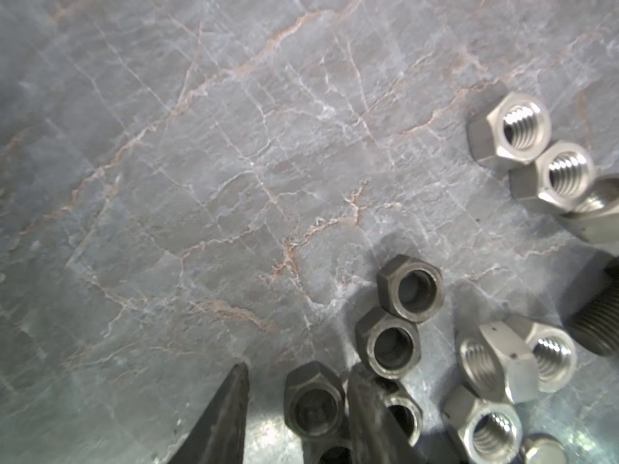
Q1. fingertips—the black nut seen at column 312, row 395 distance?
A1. 0.9 centimeters

